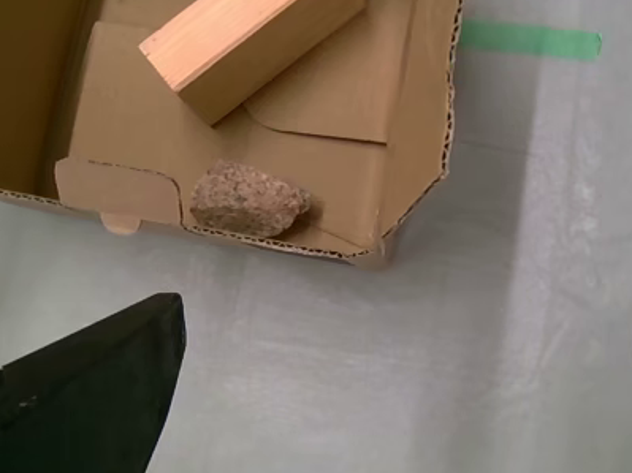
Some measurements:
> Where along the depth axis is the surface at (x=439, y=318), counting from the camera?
14.0 in
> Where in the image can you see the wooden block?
(x=255, y=18)
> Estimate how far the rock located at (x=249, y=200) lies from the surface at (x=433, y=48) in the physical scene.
6.6 in
